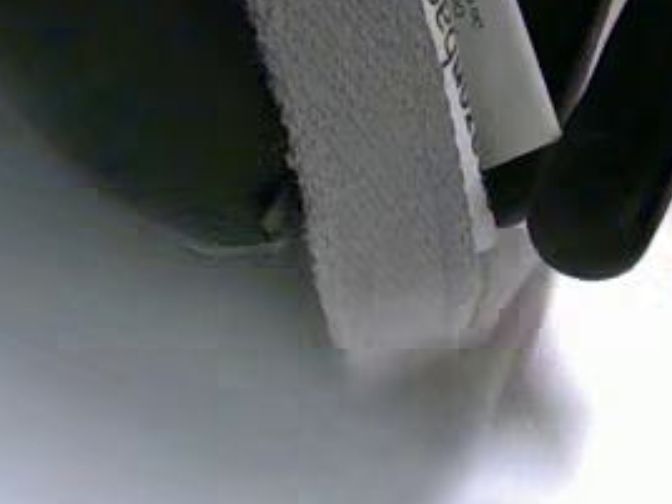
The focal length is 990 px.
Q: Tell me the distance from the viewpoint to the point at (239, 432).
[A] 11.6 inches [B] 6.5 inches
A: [A] 11.6 inches
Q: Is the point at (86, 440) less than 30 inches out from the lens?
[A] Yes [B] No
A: [A] Yes
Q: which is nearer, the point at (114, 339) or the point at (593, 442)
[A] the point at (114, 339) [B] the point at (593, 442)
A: [A] the point at (114, 339)
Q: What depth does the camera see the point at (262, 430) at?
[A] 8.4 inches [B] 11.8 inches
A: [B] 11.8 inches
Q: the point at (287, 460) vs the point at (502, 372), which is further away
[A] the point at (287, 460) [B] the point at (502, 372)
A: [B] the point at (502, 372)
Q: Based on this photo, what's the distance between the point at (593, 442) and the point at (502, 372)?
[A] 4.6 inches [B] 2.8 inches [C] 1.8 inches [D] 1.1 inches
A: [C] 1.8 inches
